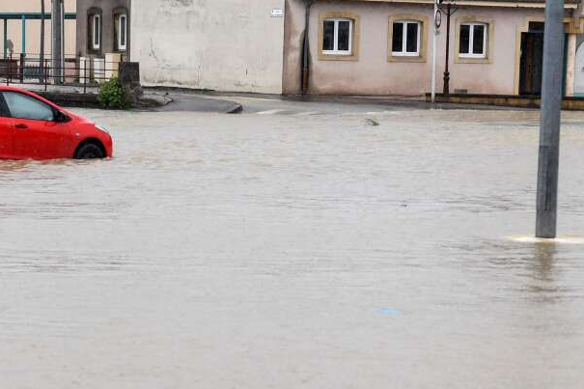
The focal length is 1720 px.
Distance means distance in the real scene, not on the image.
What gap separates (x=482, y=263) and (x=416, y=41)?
3811 cm

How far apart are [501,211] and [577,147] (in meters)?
13.6

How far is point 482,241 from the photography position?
15.8 meters

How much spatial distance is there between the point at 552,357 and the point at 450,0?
137ft

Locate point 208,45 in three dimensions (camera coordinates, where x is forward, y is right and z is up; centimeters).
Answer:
(5101, -245, 439)

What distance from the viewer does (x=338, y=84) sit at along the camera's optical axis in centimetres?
5088

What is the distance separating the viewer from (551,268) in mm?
13740

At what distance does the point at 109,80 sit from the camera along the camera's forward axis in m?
44.2

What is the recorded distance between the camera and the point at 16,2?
6710 centimetres

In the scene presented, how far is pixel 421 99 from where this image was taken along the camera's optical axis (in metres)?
50.4

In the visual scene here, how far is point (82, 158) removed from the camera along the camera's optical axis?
1011 inches

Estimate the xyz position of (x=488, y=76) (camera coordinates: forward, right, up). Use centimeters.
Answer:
(5212, 596, 356)

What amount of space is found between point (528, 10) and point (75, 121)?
2883 centimetres

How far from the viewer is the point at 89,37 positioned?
184 feet

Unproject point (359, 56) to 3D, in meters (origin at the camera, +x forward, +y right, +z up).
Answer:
(51.08, 2.00, 4.08)

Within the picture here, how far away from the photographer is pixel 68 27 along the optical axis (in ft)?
217
